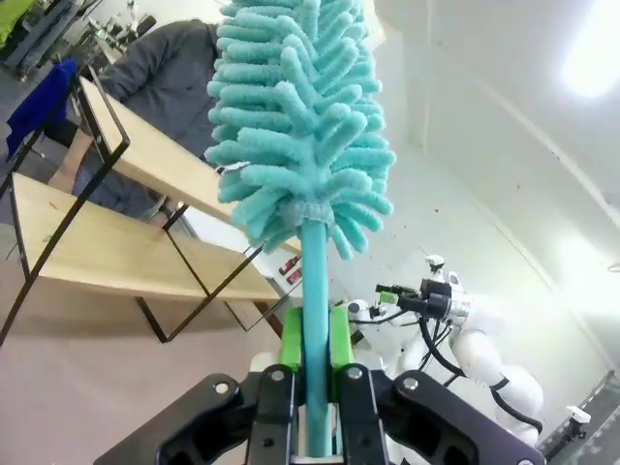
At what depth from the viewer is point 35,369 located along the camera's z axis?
37.1 cm

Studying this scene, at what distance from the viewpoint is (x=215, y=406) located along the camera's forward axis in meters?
0.089

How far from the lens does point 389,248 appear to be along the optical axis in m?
3.553

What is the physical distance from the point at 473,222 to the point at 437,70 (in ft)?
5.474

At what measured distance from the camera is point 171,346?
71.7 centimetres

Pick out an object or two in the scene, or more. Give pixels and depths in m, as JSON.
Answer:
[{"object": "teal fluffy duster", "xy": [299, 117], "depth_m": 0.126}]

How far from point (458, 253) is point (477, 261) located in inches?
8.14

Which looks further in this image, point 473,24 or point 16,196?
point 473,24

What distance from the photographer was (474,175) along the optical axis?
2.935 m

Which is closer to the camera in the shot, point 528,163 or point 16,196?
point 16,196

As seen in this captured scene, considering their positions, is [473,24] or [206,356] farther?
[473,24]

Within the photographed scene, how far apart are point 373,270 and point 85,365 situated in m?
3.284

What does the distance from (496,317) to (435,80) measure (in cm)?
213.4

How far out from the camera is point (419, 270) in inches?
135.37

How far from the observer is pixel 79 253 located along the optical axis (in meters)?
0.427

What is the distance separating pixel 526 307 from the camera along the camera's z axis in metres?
3.015

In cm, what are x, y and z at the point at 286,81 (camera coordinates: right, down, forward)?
(-0.9, -5.8, 12.1)

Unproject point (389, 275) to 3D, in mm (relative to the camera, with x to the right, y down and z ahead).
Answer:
(813, 387, 3532)
